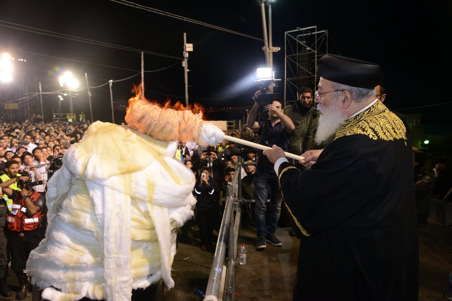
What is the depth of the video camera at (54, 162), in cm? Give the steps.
Edges: (53, 154), (53, 171)
True size ≈ 29.3 cm
Apparent size = 171 - 154 = 17 px
Focal length ≈ 280 px
Distance = focal length · true size / apparent size = 280 · 29.3 / 17 = 482.6 cm
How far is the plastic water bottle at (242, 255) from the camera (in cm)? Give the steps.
Edges: (242, 243), (242, 264)
True size ≈ 29.2 cm
Apparent size = 264 - 243 = 21 px
Distance = focal length · true size / apparent size = 280 · 29.2 / 21 = 389.3 cm
